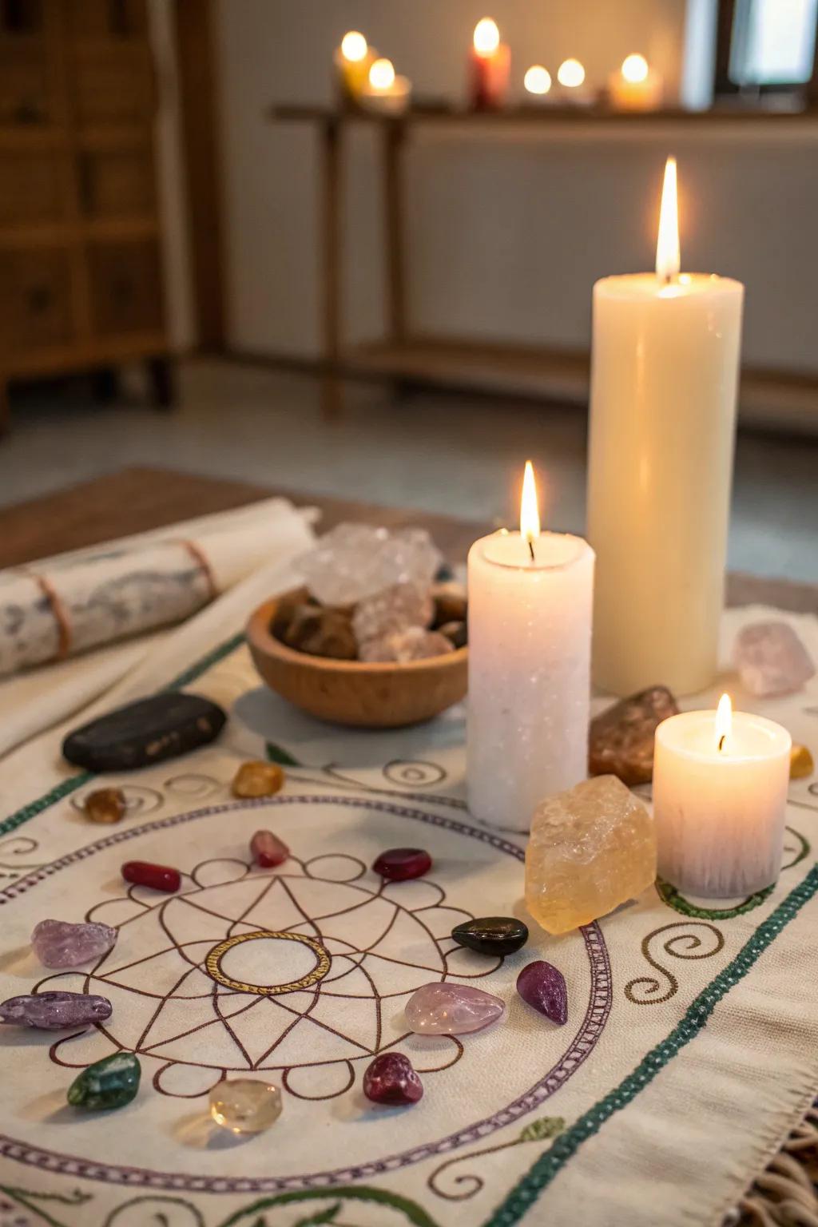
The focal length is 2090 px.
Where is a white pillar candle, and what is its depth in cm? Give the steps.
Pixel: (661, 469)
Edges: (654, 682), (673, 167)
Span in pixels = sqrt((673 - 654)^2 + (682 - 167)^2) = 515 px
Real span: about 23.8 cm
Depth = focal length * real span / span in pixels = 2090 * 23.8 / 515 = 96.6 cm
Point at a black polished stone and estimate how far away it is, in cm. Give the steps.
Pixel: (144, 732)
Edges: (64, 753), (224, 712)
Span in pixels = sqrt((224 - 64)^2 + (753 - 712)^2) = 165 px
Real span: about 7.3 cm
Depth = focal length * real span / span in pixels = 2090 * 7.3 / 165 = 92.5 cm
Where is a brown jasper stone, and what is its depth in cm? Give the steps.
Pixel: (629, 735)
Edges: (604, 774), (661, 686)
Span in pixels = sqrt((661 - 604)^2 + (774 - 686)^2) = 105 px
Real span: about 4.5 cm
Depth = focal length * real span / span in pixels = 2090 * 4.5 / 105 = 89.6 cm
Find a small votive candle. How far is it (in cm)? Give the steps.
Pixel: (720, 800)
Edges: (717, 899), (725, 695)
Span in pixels = sqrt((725 - 717)^2 + (899 - 695)^2) = 204 px
Real span: about 7.8 cm
Depth = focal length * real span / span in pixels = 2090 * 7.8 / 204 = 79.9 cm
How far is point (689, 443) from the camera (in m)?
0.958
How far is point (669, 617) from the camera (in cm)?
96.8
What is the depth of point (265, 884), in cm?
81.1
